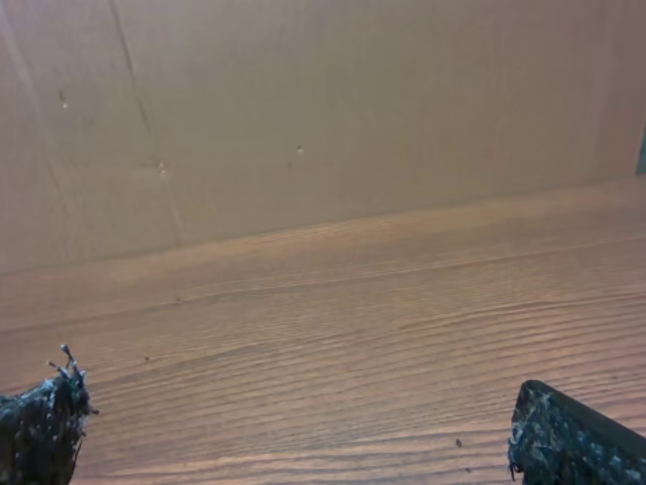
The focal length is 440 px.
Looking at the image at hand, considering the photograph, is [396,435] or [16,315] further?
[16,315]

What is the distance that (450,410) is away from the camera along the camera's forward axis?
0.31 m

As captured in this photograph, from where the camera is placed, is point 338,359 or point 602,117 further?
point 602,117

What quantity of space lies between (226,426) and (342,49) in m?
0.44

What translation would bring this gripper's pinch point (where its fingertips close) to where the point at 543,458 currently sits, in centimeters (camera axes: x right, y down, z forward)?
(4.7, 0.8, -0.8)

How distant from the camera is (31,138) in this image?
1.841 ft

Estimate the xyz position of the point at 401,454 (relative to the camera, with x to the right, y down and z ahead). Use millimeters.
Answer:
(51, 137, 285)

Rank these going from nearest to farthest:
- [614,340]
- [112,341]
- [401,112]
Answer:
[614,340]
[112,341]
[401,112]

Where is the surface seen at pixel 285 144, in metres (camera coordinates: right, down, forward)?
(-0.050, -0.131, 0.585)

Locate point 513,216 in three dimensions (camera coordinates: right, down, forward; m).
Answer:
(0.244, -0.034, 0.571)

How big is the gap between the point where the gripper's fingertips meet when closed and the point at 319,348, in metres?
0.30

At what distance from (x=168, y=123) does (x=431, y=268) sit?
1.244ft

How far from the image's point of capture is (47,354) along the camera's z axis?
1.433 ft

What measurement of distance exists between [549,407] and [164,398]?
1.112 ft

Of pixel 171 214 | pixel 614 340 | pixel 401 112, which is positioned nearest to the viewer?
pixel 614 340

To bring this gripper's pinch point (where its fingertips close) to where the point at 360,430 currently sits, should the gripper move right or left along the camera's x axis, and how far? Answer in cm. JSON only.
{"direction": "right", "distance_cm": 3.0}

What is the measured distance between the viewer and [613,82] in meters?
0.58

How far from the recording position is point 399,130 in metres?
0.58

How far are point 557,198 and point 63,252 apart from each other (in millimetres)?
705

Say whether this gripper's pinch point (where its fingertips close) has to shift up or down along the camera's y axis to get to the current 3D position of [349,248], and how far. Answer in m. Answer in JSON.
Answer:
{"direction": "up", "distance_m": 0.027}

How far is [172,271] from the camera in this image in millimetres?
564

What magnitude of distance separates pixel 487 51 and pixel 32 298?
0.66 m

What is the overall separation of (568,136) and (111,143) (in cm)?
61.7

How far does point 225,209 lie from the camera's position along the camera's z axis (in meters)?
0.62

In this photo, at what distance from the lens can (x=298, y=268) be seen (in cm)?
52.5

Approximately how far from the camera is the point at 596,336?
35.7 cm

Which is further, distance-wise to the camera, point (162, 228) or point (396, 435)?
point (162, 228)
